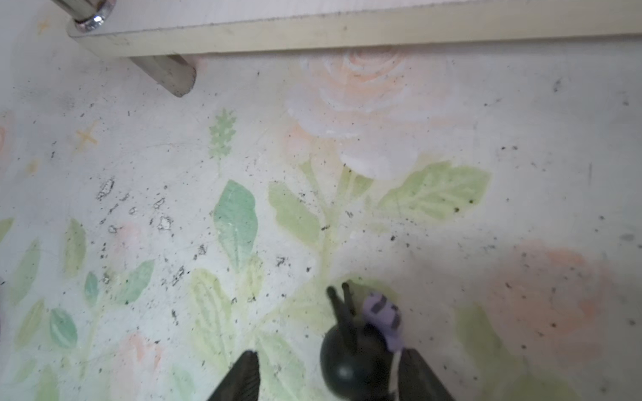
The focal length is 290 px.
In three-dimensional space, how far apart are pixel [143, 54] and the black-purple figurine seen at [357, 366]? 18.7 cm
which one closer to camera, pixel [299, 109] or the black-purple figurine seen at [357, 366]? The black-purple figurine seen at [357, 366]
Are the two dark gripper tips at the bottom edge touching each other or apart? The gripper tips are apart.
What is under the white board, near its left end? a metal leg
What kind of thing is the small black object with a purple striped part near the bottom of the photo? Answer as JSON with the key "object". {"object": "figurine"}
